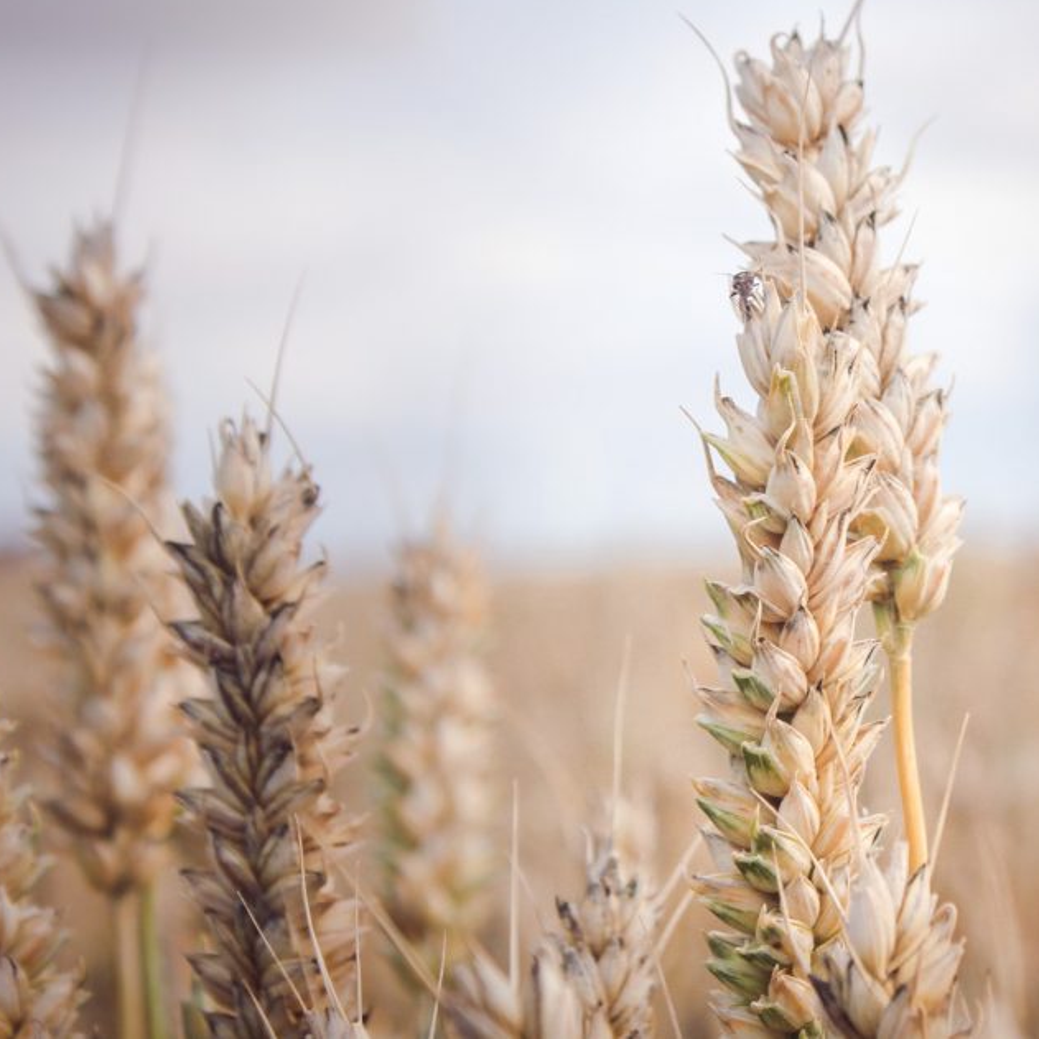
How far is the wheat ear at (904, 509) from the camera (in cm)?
26.2
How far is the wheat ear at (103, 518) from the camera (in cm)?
37.5
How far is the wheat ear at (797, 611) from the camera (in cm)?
24.9
